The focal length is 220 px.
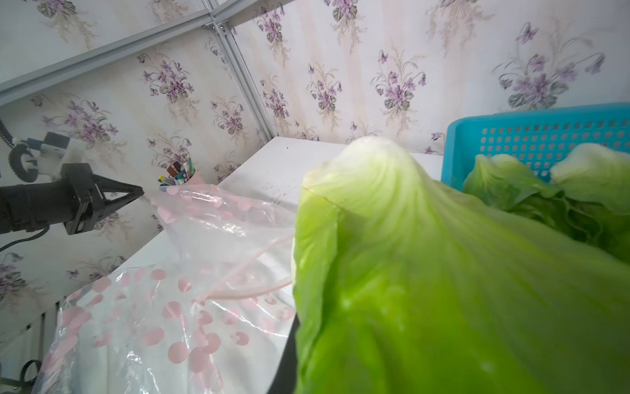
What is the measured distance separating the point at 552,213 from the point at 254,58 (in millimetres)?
786

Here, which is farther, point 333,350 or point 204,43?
point 204,43

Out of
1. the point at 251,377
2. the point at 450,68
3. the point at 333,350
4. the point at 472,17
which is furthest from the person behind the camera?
the point at 450,68

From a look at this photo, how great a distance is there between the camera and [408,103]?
0.516 metres

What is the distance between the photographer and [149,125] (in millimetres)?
634

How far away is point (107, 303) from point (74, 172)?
0.214 m

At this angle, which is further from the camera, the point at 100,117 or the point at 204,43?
the point at 204,43

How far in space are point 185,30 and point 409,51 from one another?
60.4cm

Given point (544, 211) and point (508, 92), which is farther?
point (508, 92)

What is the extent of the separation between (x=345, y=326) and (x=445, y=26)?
0.508 meters

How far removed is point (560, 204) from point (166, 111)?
33.26 inches

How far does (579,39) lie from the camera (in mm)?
316

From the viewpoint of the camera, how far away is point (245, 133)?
84.2 centimetres

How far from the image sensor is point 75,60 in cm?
48.8

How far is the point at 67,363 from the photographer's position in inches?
12.62

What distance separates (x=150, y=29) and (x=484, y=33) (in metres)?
0.750

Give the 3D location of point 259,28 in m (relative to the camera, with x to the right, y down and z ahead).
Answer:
(-0.158, -0.448, 0.633)

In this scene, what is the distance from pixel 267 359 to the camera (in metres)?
0.299

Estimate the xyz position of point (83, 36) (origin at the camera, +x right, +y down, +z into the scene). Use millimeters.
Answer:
(-527, -339, 508)

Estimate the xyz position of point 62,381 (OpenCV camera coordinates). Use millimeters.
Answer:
(-347, 236, 311)

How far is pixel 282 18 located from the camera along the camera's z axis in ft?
1.878

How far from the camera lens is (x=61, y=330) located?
13.69 inches

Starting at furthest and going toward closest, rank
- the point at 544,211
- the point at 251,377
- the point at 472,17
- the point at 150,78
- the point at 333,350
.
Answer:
the point at 150,78
the point at 472,17
the point at 251,377
the point at 544,211
the point at 333,350
